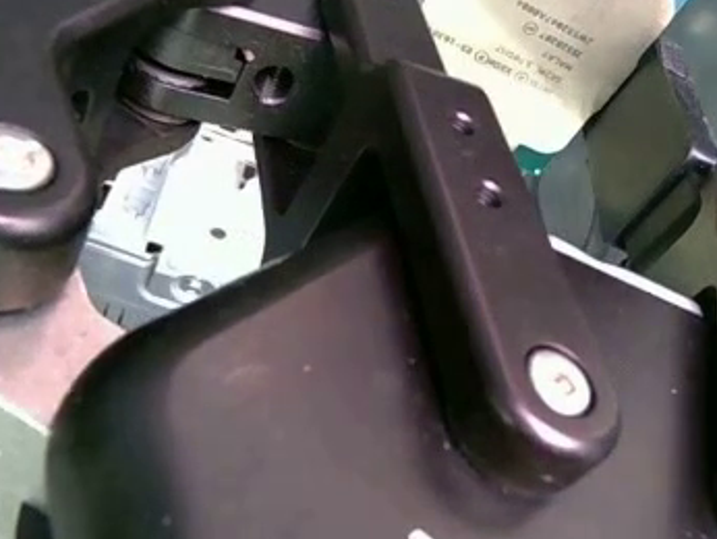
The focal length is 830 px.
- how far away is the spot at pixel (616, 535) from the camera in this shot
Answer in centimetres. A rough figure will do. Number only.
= 6
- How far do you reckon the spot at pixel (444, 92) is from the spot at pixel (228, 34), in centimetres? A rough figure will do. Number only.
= 3
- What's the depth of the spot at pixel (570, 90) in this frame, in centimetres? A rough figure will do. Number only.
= 14
